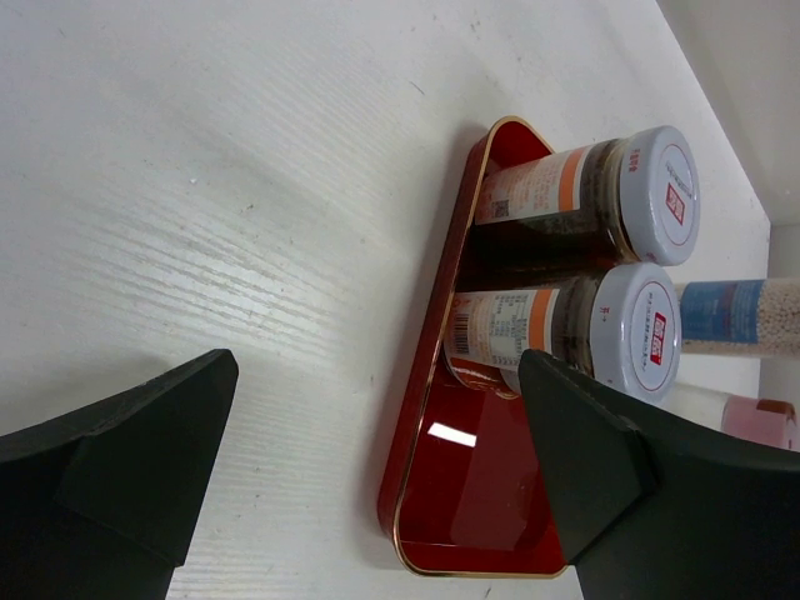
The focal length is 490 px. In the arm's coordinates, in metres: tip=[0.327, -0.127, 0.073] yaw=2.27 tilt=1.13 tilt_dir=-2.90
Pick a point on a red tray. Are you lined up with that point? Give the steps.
Red tray: at (463, 500)
Where the gripper would land if it went straight down: (276, 356)
Offset right in the image ≈ 0.115 m
Offset up in the image ≈ -0.082 m
Image right, in the arm's axes = (cos(yaw), sin(yaw)) = (cos(2.27), sin(2.27)) = (-0.644, 0.765)
Image up, in the arm's axes = (-sin(yaw), cos(yaw)) = (-0.765, -0.644)
Move = offset right × image right + offset up × image up = 0.115 × (-0.644, 0.765) + (-0.082) × (-0.765, -0.644) = (-0.011, 0.141) m
Goal = tip + move = (0.327, -0.127) + (-0.011, 0.141) = (0.316, 0.014) m
Length of the move = √((-0.011)² + 0.141²) = 0.141 m
Lined up (within 0.02 m)? 0.141 ≥ 0.02, so no
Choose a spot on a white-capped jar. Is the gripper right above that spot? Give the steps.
White-capped jar: at (613, 324)
Where the gripper would land if it went straight down: (276, 356)
Offset right in the image ≈ 0.088 m
Offset up in the image ≈ 0.012 m
Image right, in the arm's axes = (cos(yaw), sin(yaw)) = (cos(2.27), sin(2.27)) = (-0.644, 0.765)
Image up, in the arm's axes = (-sin(yaw), cos(yaw)) = (-0.765, -0.644)
Move = offset right × image right + offset up × image up = 0.088 × (-0.644, 0.765) + 0.012 × (-0.765, -0.644) = (-0.066, 0.060) m
Goal = tip + move = (0.327, -0.127) + (-0.066, 0.060) = (0.261, -0.067) m
Length of the move = √((-0.066)² + 0.060²) = 0.089 m
Lined up (within 0.02 m)? 0.089 ≥ 0.02, so no
